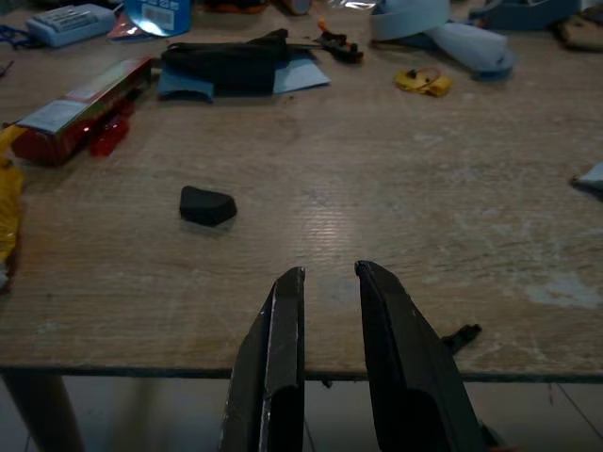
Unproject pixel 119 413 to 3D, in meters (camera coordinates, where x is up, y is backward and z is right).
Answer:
(-0.415, -0.861, -0.399)

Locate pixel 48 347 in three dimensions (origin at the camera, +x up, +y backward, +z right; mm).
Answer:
(-52, -168, -108)

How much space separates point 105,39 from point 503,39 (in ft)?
1.389

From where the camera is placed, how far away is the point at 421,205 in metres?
0.232

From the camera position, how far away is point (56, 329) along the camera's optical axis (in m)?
0.174

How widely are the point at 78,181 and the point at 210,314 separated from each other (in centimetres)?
14.4

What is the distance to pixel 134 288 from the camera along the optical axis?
0.190 meters

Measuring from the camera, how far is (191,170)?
259mm

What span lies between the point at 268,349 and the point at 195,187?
0.171m

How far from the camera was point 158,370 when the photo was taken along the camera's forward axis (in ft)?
0.528

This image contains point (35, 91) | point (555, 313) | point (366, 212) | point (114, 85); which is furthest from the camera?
point (35, 91)

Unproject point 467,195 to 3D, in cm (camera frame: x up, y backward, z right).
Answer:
(1.8, -23.8, 10.2)

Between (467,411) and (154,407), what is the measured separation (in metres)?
0.957

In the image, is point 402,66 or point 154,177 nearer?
point 154,177

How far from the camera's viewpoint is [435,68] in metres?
0.376

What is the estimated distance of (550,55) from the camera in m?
0.396

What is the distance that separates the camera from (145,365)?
16.1 centimetres

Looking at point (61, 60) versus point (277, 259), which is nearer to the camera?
point (277, 259)

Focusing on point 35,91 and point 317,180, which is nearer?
point 317,180

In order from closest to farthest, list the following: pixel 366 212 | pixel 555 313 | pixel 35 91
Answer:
pixel 555 313
pixel 366 212
pixel 35 91

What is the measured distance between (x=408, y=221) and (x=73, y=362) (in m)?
0.176

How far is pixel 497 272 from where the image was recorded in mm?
194

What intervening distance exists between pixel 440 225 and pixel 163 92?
0.816ft
